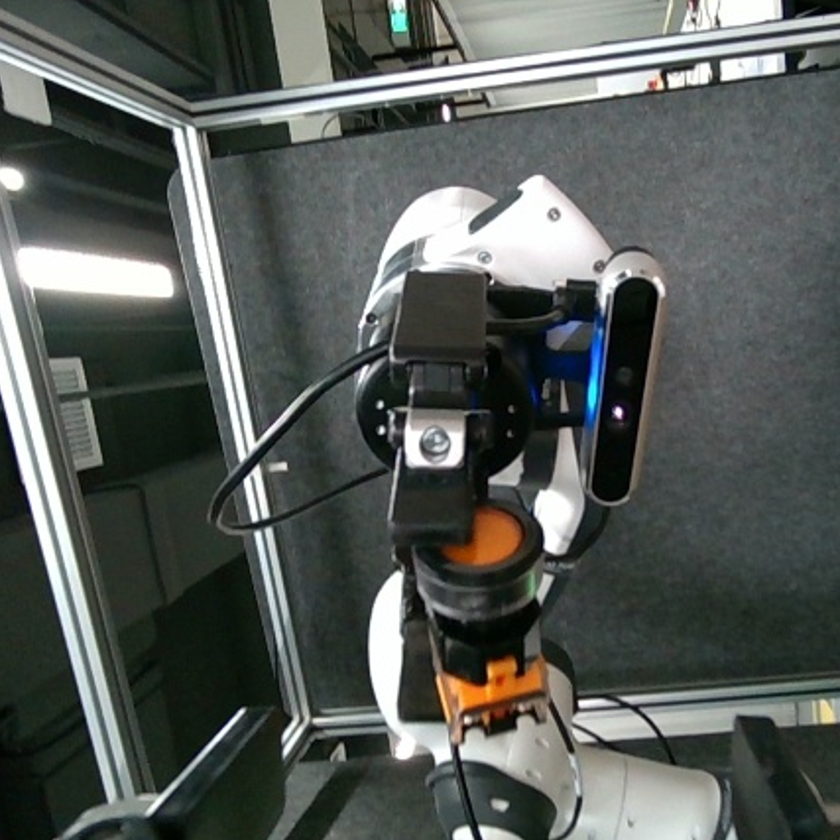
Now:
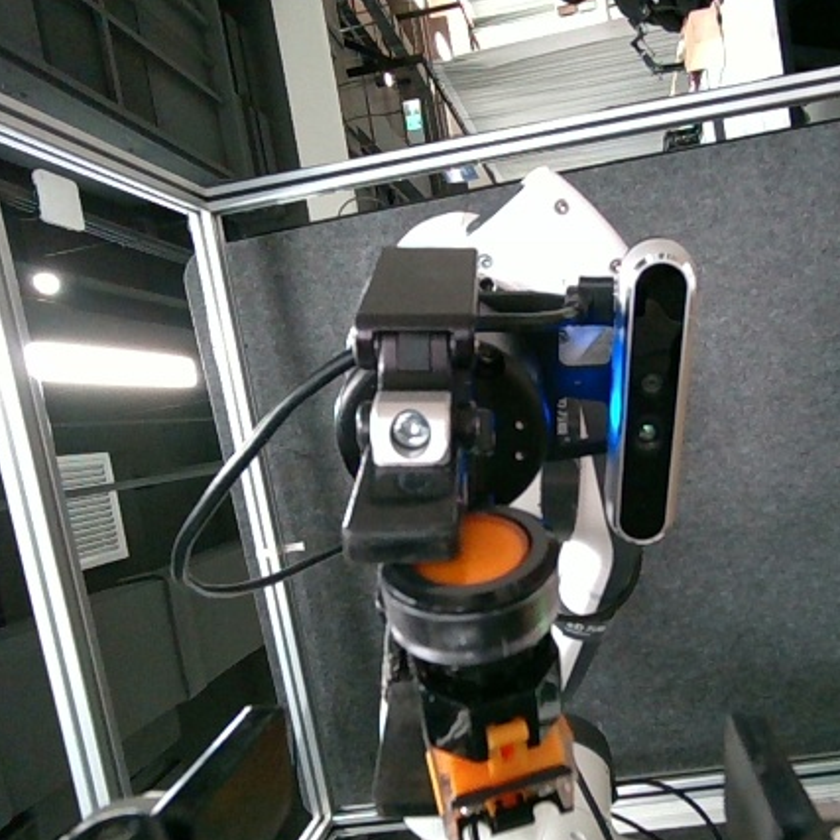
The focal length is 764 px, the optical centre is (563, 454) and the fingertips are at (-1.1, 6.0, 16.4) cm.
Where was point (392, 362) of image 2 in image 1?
[421, 385]
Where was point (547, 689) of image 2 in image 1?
[532, 635]
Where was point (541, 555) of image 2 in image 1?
[533, 543]
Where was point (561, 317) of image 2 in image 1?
[550, 321]
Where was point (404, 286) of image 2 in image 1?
[428, 316]
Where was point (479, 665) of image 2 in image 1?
[483, 621]
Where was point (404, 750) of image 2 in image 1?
[419, 673]
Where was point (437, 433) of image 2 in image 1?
[455, 444]
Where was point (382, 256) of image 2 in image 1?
[402, 268]
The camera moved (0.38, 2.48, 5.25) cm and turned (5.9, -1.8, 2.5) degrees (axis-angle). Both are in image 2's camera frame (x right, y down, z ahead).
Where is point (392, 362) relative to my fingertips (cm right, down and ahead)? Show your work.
In image 1: (421, 385)
Lens distortion: small
With the camera's turn undone = (421, 385) rotated by (-5.9, 1.8, -2.5) degrees = (445, 470)
Parallax in y = 470 - 362 = 108 px
Pixels from centre = 470 - 454 = 16 px
Depth = (focal length * move down - pixels from centre * move ahead) / parallax = (764 * 2.48 - 16 * 5.25) / 108 = (1894.72 - 84) / 108 = 1810.72 / 108 = 16.8 cm
Right of the camera = (x - centre x) * depth / focal length = (392 - 563) * 16.8 / 764 = -3.8 cm
Down from the camera = (y - centre y) * depth / focal length = (362 - 454) * 16.8 / 764 = -2.0 cm
Offset = (right, down, depth) - fingertips = (-3.8, -2.0, 16.8) - (-1.1, 6.0, 16.4) = (-2.7, -8.0, 0.4) cm
Between the fingers? no
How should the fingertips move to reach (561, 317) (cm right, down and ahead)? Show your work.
In image 1: (550, 321)
Lens distortion: small
With the camera's turn undone = (550, 321) rotated by (-5.9, 1.8, -2.5) degrees = (570, 401)
Parallax in y = 401 - 317 = 84 px
Pixels from centre = 401 - 454 = -53 px
Depth = (focal length * move down - pixels from centre * move ahead) / parallax = (764 * 2.48 - (-53) * 5.25) / 84 = (1894.72 - (-278.25)) / 84 = 2172.97 / 84 = 25.9 cm
Right of the camera = (x - centre x) * depth / focal length = (561 - 563) * 25.9 / 764 = -0.1 cm
Down from the camera = (y - centre y) * depth / focal length = (317 - 454) * 25.9 / 764 = -4.6 cm
Offset = (right, down, depth) - fingertips = (-0.1, -4.6, 25.9) - (-1.1, 6.0, 16.4) = (1.0, -10.6, 9.5) cm
Between the fingers? no
